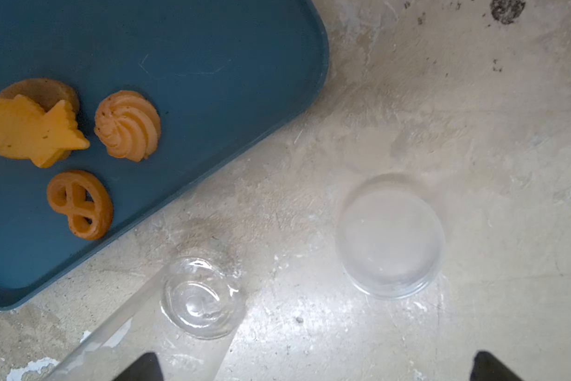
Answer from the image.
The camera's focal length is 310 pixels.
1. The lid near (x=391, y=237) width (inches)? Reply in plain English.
A gripper closing on the lid near (x=391, y=237) needs an opening of about 2.6 in.
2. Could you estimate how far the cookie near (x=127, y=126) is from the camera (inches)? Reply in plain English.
The z-distance from the camera to the cookie near (x=127, y=126) is 7.5 in.
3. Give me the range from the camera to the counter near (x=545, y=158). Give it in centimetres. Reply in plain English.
In this image, the depth of the counter near (x=545, y=158) is roughly 18.1 cm.
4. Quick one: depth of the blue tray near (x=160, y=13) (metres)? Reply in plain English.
Looking through the camera, the blue tray near (x=160, y=13) is about 0.191 m away.
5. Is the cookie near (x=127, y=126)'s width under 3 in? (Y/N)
Y
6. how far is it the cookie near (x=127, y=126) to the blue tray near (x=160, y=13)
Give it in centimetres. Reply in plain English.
The actual distance between the cookie near (x=127, y=126) and the blue tray near (x=160, y=13) is close to 6.8 cm.
